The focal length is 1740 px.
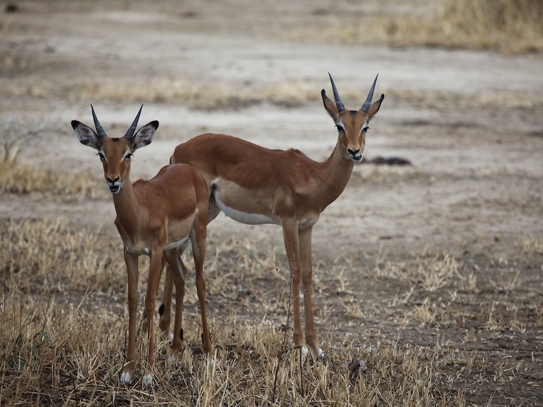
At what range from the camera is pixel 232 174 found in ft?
41.2

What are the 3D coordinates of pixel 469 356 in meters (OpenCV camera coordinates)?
(1.44, 1.11, 12.61)

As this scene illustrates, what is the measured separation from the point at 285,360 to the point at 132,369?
1382 millimetres

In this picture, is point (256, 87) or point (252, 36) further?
point (252, 36)

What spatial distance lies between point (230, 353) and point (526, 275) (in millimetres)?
4807

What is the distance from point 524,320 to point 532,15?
27265 mm

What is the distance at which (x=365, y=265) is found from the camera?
16.7 metres

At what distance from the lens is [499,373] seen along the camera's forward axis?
38.9 ft

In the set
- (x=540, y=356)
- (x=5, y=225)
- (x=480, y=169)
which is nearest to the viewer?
(x=540, y=356)

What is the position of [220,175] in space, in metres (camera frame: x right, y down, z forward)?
(-0.37, -0.20, 12.66)

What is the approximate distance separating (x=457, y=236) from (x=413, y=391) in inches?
303

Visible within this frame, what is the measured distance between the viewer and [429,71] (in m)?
35.5

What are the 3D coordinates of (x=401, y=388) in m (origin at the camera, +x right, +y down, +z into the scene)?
(0.83, 1.19, 11.13)

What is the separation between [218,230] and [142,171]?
365cm

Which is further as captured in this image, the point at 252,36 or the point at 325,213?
the point at 252,36

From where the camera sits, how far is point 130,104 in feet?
93.7

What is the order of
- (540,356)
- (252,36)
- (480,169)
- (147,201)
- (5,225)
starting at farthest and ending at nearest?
(252,36) → (480,169) → (5,225) → (540,356) → (147,201)

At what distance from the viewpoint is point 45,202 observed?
19.5 m

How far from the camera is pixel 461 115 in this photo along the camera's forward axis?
29.0m

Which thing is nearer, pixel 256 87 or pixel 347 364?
pixel 347 364

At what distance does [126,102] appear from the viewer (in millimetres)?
28677

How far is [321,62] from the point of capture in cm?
3662

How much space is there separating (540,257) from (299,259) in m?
5.57
